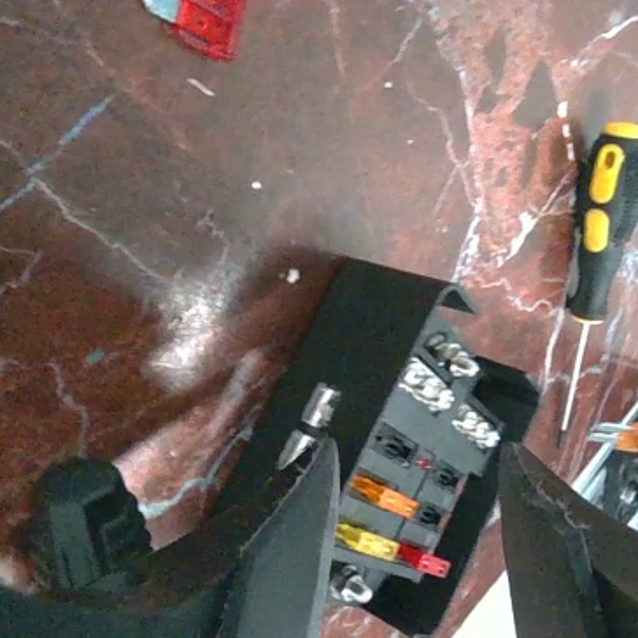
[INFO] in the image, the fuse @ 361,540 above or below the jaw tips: below
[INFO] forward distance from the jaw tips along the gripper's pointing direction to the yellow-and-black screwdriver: 145 millimeters
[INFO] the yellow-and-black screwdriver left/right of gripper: right
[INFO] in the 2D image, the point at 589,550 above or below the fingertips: below
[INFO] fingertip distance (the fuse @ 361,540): 35 millimeters
